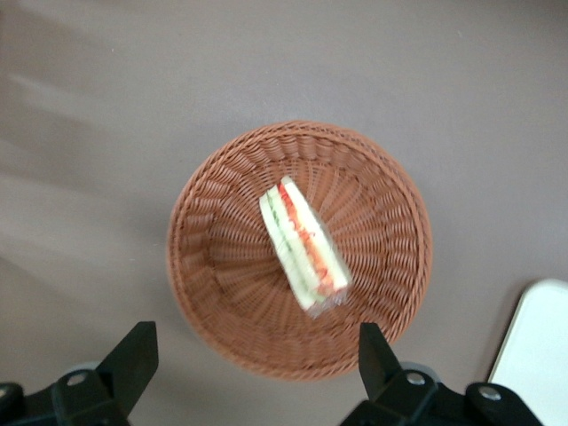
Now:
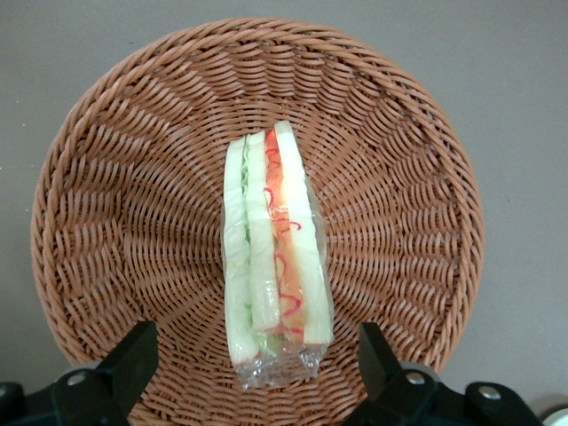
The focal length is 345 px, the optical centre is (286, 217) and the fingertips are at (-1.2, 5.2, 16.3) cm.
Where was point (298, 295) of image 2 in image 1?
[324, 267]
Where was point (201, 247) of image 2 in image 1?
[263, 264]
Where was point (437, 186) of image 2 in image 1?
[403, 211]
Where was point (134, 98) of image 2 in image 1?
[200, 195]
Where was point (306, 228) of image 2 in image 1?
[318, 233]
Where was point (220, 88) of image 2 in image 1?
[242, 170]
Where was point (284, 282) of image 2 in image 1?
[316, 264]
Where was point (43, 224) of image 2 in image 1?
[176, 280]
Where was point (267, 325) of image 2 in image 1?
[315, 286]
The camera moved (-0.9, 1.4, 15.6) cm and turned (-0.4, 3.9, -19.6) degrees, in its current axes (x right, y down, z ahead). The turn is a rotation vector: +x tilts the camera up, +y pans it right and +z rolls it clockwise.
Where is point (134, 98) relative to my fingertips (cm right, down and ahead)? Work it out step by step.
In image 1: (200, 195)
Lens distortion: small
With the camera's turn undone = (200, 195) rotated by (0.4, -3.9, 19.6) degrees = (188, 160)
Disparity in y = 160 − 98 = 62 px
Pixels from centre = 160 − 217 = -57 px
Depth = (focal length × move down − pixels from centre × move ahead) / disparity = (345 × 1.4 − (-57) × 15.6) / 62 = (483 − (-889.2)) / 62 = 1372.2 / 62 = 22.1 cm
Right of the camera = (x − centre x) × depth / focal length = (134 − 286) × 22.1 / 345 = -9.7 cm
Down from the camera = (y − centre y) × depth / focal length = (98 − 217) × 22.1 / 345 = -7.6 cm
From the fingertips = (right, down, depth) − fingertips = (-9.7, -7.6, 22.1) − (-1.2, 5.2, 16.3) = (-8.5, -12.8, 5.8) cm
Between the fingers? no
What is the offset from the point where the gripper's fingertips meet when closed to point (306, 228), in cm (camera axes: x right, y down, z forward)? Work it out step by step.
In image 1: (318, 233)
Lens distortion: small, but the shift is too small to rely on once the turn is undone
Estimated depth ≈ 17.1 cm
Right of the camera = (x − centre x) × depth / focal length = (306 − 286) × 17.1 / 345 = 1.0 cm
Down from the camera = (y − centre y) × depth / focal length = (228 − 217) × 17.1 / 345 = 0.5 cm
From the fingertips = (right, down, depth) − fingertips = (1.0, 0.5, 17.1) − (-1.2, 5.2, 16.3) = (2.2, -4.7, 0.8) cm
Between the fingers? no
